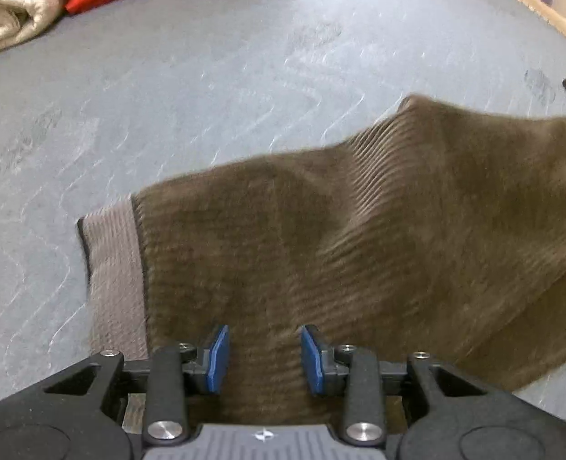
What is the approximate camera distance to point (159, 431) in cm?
5.8

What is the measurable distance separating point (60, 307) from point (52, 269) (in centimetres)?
3.7

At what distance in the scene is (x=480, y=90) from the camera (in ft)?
1.249

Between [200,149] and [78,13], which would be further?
[78,13]

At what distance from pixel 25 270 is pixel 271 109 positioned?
0.279 metres

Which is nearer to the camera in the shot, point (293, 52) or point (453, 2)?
point (293, 52)

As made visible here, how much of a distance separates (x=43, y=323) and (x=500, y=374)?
33.6 centimetres

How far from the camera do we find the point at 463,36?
478 millimetres

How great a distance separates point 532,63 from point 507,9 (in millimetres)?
383

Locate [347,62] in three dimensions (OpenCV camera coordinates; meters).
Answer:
(0.082, -0.211, 0.392)

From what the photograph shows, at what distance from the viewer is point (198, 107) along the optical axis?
0.337m

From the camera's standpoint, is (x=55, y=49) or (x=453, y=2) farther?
(x=453, y=2)

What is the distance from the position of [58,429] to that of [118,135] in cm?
32.5

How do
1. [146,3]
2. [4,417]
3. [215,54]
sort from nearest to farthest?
1. [4,417]
2. [215,54]
3. [146,3]

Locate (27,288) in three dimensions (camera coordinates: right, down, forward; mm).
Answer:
(-212, 45, 224)

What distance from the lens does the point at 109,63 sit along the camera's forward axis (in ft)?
1.332

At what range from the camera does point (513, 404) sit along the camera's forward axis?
0.199 ft

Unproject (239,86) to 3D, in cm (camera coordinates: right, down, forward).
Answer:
(-4.7, -16.0, 35.8)

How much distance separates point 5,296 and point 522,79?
2.378 ft

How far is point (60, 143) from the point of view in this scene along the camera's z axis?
31.6 cm

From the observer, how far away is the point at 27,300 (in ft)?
0.717

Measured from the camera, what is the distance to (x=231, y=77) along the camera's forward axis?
368 mm

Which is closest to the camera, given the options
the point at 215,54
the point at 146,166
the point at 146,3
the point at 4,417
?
the point at 4,417
